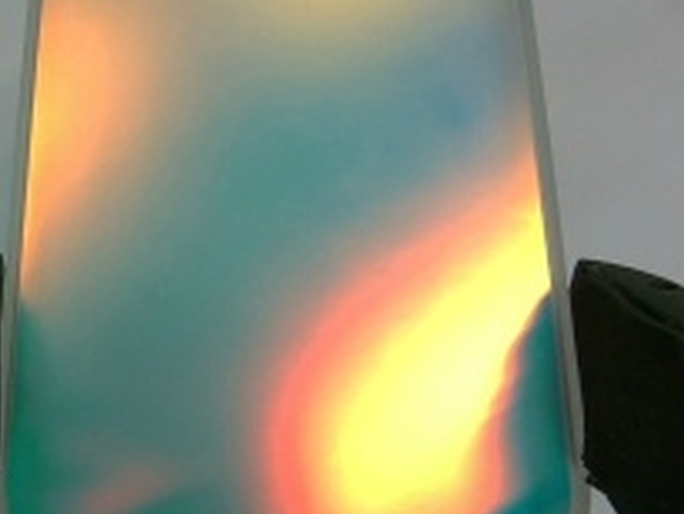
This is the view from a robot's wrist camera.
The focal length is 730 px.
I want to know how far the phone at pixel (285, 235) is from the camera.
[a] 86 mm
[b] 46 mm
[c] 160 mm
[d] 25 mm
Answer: [a] 86 mm
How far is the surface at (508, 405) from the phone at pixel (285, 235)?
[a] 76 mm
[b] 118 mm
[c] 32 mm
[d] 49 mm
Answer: [c] 32 mm
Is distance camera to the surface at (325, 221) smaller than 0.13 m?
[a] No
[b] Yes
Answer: [b] Yes
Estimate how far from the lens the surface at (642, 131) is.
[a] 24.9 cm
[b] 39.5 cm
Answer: [a] 24.9 cm
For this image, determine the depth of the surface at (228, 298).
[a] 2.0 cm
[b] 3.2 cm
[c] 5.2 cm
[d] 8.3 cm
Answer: [d] 8.3 cm
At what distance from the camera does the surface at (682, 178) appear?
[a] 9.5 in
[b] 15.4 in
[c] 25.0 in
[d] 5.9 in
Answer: [a] 9.5 in
